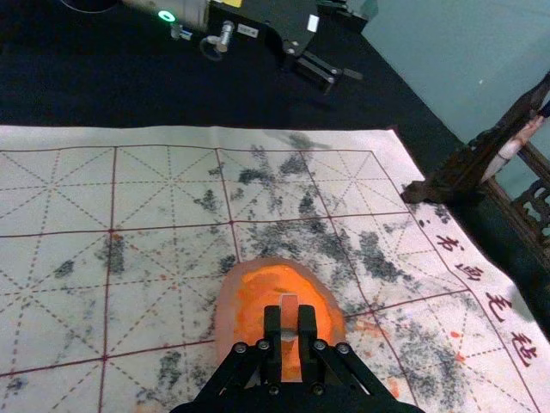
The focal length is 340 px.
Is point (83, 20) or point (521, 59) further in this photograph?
point (83, 20)

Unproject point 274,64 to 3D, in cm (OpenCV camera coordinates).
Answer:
(0.3, -22.0, 52.0)

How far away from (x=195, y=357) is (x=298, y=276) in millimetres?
93

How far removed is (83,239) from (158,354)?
10.9cm

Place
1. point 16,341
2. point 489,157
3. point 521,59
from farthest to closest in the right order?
point 521,59, point 489,157, point 16,341

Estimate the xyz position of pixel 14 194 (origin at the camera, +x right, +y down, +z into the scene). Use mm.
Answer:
(-212, -10, 274)

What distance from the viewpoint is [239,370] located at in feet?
0.401

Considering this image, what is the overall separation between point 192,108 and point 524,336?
398mm

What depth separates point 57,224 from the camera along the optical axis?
265 mm

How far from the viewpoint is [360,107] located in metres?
0.491

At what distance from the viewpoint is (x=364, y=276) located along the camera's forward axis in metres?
0.294

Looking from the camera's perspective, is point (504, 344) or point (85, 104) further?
point (85, 104)

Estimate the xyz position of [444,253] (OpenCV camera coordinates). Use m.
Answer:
(0.169, 0.046, 0.331)

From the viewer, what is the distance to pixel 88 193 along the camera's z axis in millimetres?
290

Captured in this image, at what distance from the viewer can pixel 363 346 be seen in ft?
0.821

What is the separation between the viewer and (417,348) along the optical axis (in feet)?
0.831

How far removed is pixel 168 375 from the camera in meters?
0.213

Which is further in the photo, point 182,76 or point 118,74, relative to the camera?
point 182,76

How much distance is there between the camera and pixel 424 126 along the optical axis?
49.3cm

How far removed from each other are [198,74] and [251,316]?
344 millimetres

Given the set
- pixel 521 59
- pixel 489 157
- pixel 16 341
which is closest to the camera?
pixel 16 341

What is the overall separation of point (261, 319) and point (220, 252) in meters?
0.070

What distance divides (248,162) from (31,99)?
23.8 cm
